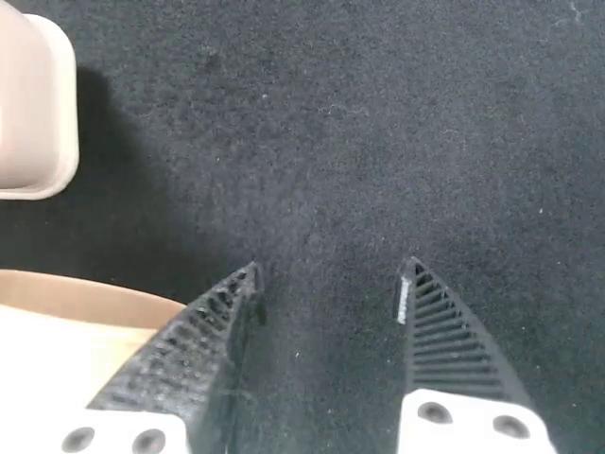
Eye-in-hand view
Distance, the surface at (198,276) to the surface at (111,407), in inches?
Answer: About 3.8 in apart.
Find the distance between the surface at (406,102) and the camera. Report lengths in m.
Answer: About 0.198 m.
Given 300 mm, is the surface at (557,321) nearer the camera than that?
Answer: yes
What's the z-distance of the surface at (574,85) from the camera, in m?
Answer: Maybe 0.201 m.
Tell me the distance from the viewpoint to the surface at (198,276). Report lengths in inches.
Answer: The camera is 6.9 in from the surface at (198,276).
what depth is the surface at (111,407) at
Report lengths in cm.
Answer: 8.2 cm or so.
